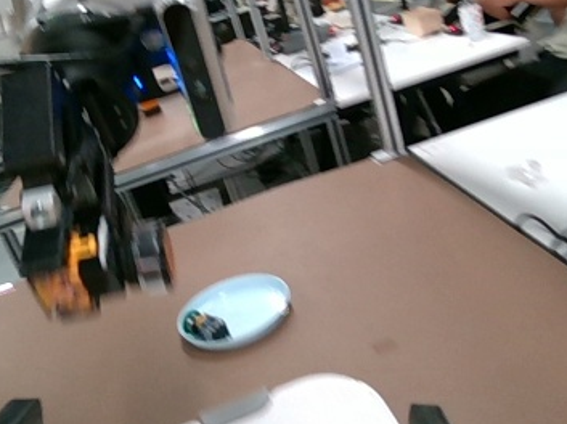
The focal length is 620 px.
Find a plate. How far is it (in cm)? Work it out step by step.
Position in the image: (252, 301)
Opposite edges: (184, 337), (287, 286)
Apparent size = √((287 − 184)² + (337 − 286)²) = 115 px
Actual size ≈ 18.4 cm
Distance = focal length × actual size ÷ apparent size = 620 × 18.4 ÷ 115 = 99.2 cm
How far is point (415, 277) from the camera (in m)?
0.950
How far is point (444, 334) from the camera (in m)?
0.806
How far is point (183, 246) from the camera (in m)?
1.324
